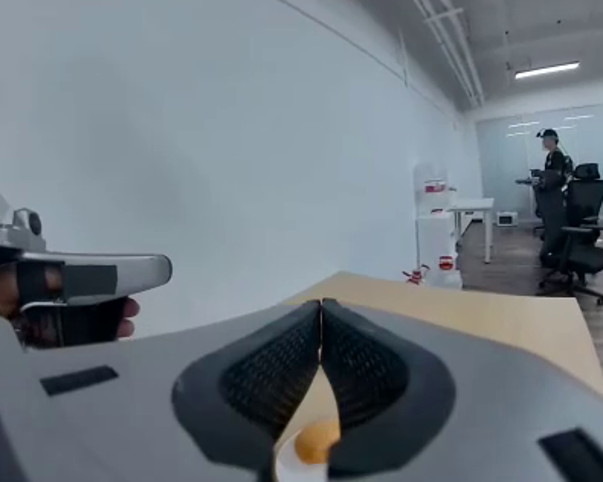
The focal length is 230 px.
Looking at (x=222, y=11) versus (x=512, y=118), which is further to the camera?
(x=512, y=118)

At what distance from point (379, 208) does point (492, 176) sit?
385.9 centimetres

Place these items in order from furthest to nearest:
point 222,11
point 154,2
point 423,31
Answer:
point 423,31 > point 222,11 > point 154,2

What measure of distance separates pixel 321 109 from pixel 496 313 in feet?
3.461

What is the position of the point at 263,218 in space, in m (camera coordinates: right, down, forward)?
(-0.136, -0.076, 0.820)

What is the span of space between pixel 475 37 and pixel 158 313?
15.801ft

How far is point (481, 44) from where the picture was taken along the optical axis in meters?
2.225

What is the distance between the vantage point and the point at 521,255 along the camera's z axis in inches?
87.32

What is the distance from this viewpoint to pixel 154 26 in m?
0.432

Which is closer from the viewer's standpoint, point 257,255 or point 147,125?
point 147,125

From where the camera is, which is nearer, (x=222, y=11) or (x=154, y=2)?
(x=154, y=2)

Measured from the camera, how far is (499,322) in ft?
1.742

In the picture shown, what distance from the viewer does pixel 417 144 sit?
1786 millimetres

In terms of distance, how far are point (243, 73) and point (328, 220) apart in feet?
2.343

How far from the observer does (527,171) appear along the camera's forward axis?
2918mm

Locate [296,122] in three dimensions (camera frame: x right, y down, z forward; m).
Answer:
(-0.026, -0.477, 0.853)

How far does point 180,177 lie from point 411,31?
285.8cm

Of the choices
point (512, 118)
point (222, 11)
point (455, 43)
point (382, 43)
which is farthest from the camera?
point (512, 118)

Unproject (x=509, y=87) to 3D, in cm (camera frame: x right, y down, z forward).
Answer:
(390.5, -265.4, 264.4)

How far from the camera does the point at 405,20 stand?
1.588 metres

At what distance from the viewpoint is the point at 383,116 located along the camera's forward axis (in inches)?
52.51

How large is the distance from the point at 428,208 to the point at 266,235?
1495 mm

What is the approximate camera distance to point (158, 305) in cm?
61.8
